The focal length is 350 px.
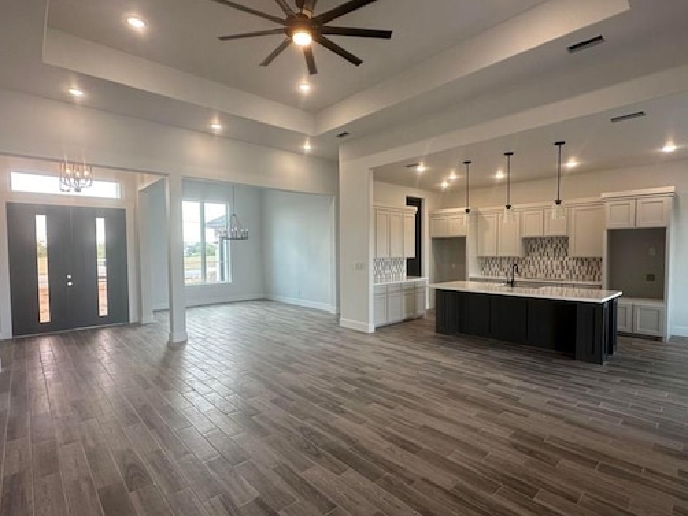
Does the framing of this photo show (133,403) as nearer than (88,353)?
Yes

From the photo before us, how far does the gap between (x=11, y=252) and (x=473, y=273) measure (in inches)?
365

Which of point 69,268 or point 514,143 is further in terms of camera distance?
point 69,268

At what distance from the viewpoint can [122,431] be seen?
9.81 ft

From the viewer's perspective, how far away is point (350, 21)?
3734 millimetres

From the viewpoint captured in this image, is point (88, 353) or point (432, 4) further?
point (88, 353)

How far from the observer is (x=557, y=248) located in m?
7.51

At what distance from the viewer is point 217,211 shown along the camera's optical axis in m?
10.1

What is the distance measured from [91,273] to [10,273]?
3.80ft

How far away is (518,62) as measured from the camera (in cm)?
377

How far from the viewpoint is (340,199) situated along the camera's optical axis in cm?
696

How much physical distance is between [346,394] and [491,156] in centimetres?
436

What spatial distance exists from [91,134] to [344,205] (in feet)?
13.5

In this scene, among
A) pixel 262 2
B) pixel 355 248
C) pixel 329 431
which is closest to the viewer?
pixel 329 431

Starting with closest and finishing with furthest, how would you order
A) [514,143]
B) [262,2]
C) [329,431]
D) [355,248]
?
[329,431]
[262,2]
[514,143]
[355,248]

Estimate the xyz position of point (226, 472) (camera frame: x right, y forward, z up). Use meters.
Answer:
(-0.81, 2.43, -1.50)

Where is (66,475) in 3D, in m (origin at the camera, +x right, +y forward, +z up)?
(-1.92, 2.43, -1.52)

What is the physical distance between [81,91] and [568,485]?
6.41 m

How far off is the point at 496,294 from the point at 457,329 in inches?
38.8

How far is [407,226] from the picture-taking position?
754 centimetres

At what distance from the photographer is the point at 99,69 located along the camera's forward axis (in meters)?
4.21

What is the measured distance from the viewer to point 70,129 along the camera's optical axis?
16.1 feet

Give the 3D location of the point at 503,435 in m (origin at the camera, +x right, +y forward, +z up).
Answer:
(1.32, 2.86, -1.47)
